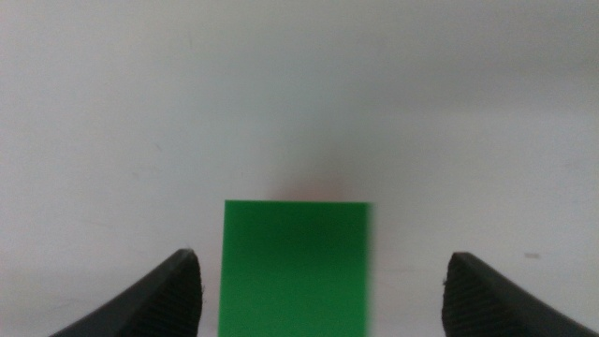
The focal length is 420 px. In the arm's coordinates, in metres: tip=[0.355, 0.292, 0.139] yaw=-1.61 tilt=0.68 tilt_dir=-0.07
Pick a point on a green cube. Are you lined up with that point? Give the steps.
Green cube: pixel (295, 267)
Where the gripper would land, going straight down: (314, 289)
Error right in the image: about -0.007 m
Error up in the image: about 0.008 m
Image right, in the arm's axes = (cos(yaw), sin(yaw)) = (cos(-1.61), sin(-1.61)) = (-0.039, -0.999)
Image up, in the arm's axes = (-sin(yaw), cos(yaw)) = (0.999, -0.039)
Move = error right * image right + error up * image up = -0.007 * (-0.039, -0.999) + 0.008 * (0.999, -0.039) = (0.008, 0.007) m
Target = tip + move = (0.355, 0.292) + (0.008, 0.007) = (0.363, 0.299) m
Distance to move = sqrt(0.008^2 + 0.007^2) = 0.011 m
Lined up (within 0.02 m)? 0.011 < 0.02, so yes
